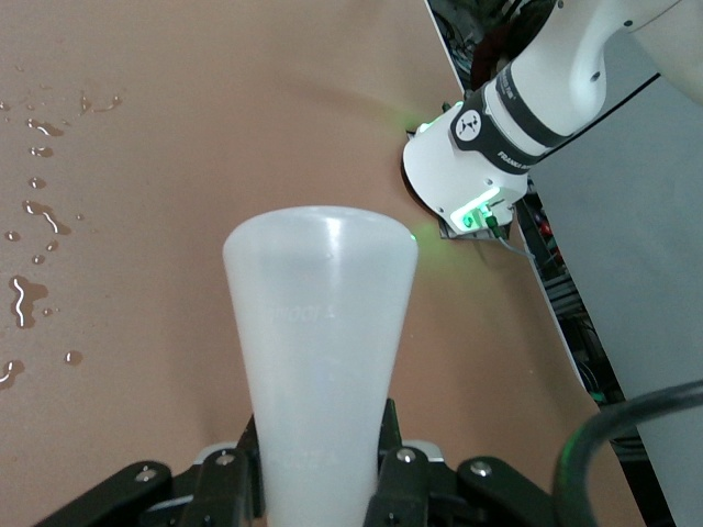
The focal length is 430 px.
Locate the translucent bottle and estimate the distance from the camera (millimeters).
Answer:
[317,329], 121 millimeters

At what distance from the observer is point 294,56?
586 mm

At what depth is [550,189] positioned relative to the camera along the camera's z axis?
129.6 cm

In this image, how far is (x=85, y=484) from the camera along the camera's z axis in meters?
0.281

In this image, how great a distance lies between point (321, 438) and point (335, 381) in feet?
0.052

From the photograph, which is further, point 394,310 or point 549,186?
point 549,186

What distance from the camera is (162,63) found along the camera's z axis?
0.457 metres

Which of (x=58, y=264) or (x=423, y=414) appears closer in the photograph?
(x=58, y=264)

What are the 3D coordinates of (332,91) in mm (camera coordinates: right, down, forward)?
(-31, -245, 599)

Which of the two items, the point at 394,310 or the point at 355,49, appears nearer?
the point at 394,310

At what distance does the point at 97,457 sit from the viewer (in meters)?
0.290

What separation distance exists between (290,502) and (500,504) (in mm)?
56

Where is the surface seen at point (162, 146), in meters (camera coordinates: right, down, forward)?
(-0.189, -0.117, 0.415)

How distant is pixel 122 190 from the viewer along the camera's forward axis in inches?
14.81

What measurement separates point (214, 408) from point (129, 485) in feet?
0.842

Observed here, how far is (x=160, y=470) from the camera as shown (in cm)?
11.0

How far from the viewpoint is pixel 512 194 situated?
0.600 metres

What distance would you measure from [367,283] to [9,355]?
0.962 feet
